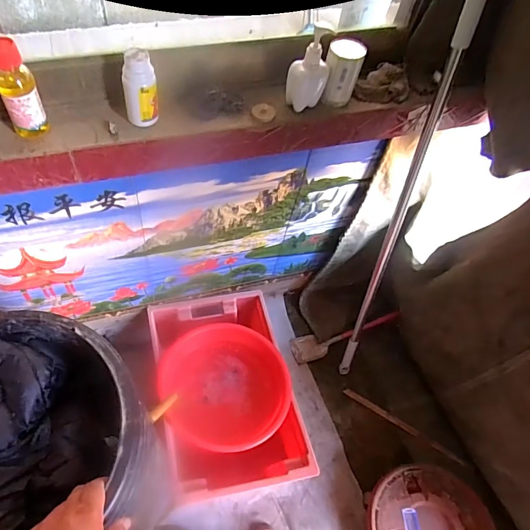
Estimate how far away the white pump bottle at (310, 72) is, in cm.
69.9
